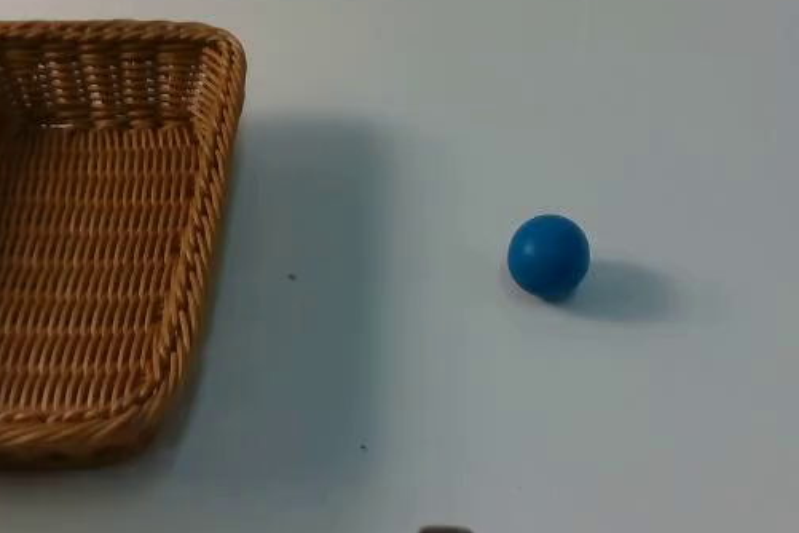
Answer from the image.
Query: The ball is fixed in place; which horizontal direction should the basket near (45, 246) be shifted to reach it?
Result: right
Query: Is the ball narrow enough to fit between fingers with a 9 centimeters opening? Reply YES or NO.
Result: YES
